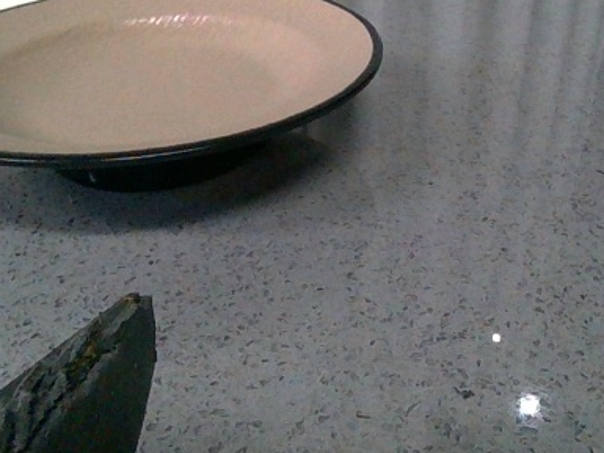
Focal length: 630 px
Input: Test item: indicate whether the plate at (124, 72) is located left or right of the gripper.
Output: left
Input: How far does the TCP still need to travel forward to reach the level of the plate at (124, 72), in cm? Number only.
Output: 25.4
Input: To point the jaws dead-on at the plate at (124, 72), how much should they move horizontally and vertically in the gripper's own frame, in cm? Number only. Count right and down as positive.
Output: [-13.2, 5.6]
